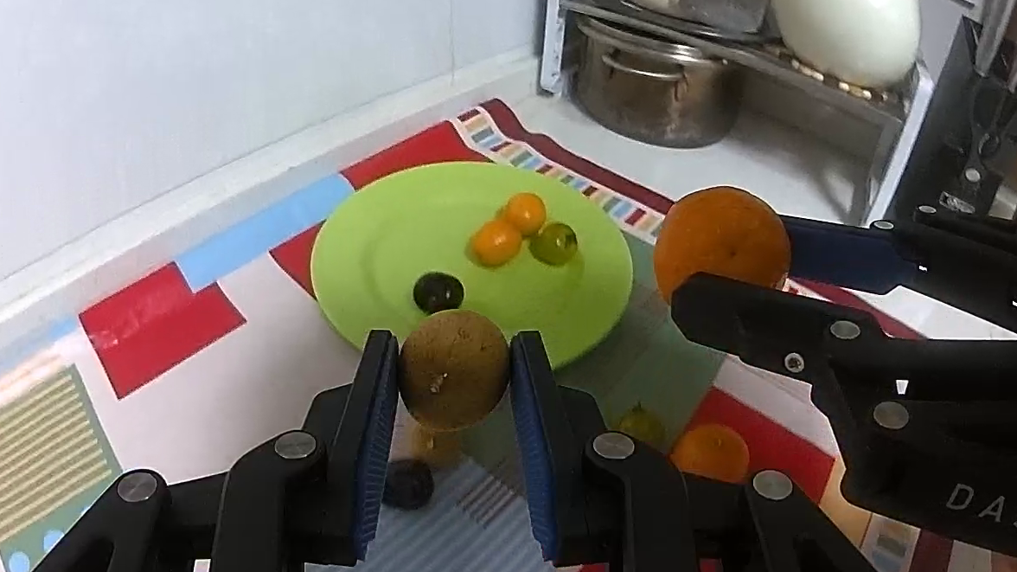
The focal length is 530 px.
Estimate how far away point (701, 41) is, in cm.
44.4
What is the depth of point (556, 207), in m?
0.414
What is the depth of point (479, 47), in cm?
53.7
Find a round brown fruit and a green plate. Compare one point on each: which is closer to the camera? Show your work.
Round brown fruit: at (457, 351), depth ~ 11.2 cm
Green plate: at (408, 222), depth ~ 41.0 cm
Comparison: 11.2 < 41.0
Closer to the camera: round brown fruit
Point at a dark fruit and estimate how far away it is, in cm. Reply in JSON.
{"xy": [408, 488], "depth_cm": 22.6}
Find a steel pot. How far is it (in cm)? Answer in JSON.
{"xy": [654, 90], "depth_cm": 49.4}
